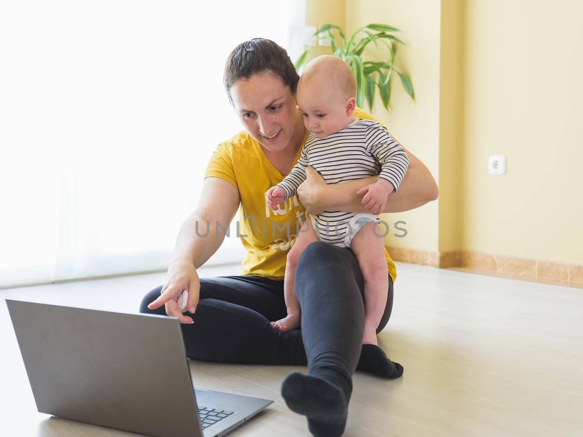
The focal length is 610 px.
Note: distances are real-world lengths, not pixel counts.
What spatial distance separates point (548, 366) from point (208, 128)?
2381 mm

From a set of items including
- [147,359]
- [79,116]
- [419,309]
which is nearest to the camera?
[147,359]

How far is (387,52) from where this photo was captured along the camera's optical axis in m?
3.63

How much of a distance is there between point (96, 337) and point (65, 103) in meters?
2.18

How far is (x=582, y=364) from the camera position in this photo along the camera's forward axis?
1.59m

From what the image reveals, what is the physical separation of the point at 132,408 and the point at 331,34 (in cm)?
310

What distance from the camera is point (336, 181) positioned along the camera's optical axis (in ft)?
5.18

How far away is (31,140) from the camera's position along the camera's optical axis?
2.88 metres

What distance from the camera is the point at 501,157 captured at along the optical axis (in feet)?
10.4

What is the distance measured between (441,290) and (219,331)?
4.62ft

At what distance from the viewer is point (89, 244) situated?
310 cm

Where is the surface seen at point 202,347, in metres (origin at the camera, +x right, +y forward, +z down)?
(-0.23, 1.59, 0.34)

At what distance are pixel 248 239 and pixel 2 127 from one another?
62.5 inches

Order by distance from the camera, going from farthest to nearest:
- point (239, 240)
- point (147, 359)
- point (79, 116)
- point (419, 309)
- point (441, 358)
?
point (239, 240), point (79, 116), point (419, 309), point (441, 358), point (147, 359)

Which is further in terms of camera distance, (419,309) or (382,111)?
(382,111)

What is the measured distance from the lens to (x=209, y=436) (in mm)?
1102

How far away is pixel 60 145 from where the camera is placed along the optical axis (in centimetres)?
296

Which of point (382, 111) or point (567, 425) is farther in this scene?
point (382, 111)

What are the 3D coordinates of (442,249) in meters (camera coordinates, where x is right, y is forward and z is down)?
(0.85, 3.40, 0.17)

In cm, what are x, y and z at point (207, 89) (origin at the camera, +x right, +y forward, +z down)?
(-47, 345, -73)

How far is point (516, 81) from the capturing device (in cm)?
307

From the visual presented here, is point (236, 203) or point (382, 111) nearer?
point (236, 203)

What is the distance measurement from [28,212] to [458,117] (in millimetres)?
2318
